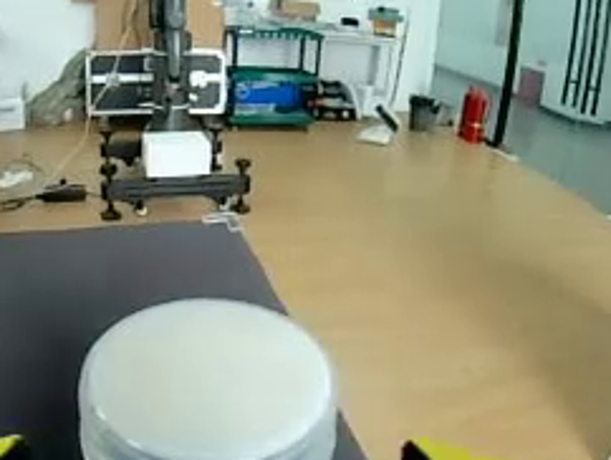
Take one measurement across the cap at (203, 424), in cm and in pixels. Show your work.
Actual size ≈ 3.5 cm
Opposite edges: (82, 424), (334, 424)
Size in the image = 334 − 82 = 252 px
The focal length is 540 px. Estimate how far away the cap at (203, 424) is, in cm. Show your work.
Distance = focal length × actual size / size in the image = 540 × 3.5 / 252 = 7.5 cm
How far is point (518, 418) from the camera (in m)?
1.408
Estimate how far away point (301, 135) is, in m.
3.757
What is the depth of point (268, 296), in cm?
47.3
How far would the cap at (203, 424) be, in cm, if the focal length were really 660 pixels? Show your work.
Distance = focal length × actual size / size in the image = 660 × 3.5 / 252 = 9.2 cm
